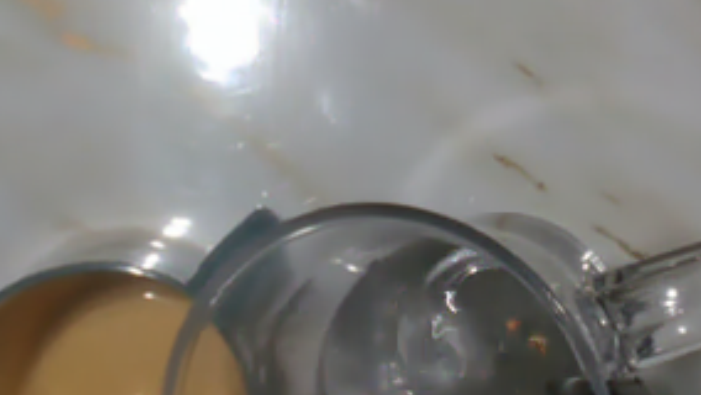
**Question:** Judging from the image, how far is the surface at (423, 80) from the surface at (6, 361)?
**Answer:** 6.6 inches

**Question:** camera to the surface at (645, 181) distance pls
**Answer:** 16.0 inches

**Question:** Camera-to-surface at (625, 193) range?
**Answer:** 16.0 inches

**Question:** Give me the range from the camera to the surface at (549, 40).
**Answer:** 15.9 inches

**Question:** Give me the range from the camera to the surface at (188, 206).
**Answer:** 15.6 inches

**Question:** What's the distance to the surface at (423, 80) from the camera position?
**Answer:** 15.8 inches

